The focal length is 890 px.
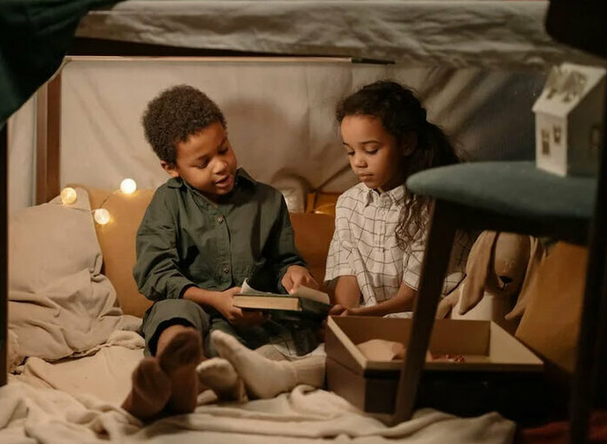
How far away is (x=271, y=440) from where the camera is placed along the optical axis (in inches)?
54.3

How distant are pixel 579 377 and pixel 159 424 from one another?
679 millimetres

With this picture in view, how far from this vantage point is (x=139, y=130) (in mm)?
2371

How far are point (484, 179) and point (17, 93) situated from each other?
0.77m

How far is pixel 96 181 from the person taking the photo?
2.41 metres

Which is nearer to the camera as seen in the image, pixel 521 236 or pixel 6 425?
pixel 6 425

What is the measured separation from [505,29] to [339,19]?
0.84ft

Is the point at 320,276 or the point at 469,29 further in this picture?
the point at 320,276

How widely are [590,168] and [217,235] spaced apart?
0.92 m

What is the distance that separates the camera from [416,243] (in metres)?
1.95

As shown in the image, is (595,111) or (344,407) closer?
(595,111)

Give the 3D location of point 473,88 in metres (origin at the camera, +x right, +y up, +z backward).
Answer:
(0.42, 0.33, -2.21)

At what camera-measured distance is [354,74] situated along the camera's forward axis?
229cm

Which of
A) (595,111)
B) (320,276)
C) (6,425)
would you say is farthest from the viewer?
(320,276)

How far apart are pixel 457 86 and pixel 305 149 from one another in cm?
42

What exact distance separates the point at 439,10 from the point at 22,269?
3.74ft

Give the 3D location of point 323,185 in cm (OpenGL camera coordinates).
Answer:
(5, 10, -235)

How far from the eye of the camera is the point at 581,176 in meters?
1.21

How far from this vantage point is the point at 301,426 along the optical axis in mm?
1427

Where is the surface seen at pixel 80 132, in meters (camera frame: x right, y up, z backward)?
(-0.60, 0.24, -2.39)

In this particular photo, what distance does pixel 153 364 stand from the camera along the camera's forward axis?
1.34 metres

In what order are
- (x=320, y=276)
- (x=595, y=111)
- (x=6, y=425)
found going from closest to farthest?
(x=595, y=111) → (x=6, y=425) → (x=320, y=276)

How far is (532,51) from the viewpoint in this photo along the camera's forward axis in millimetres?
1309
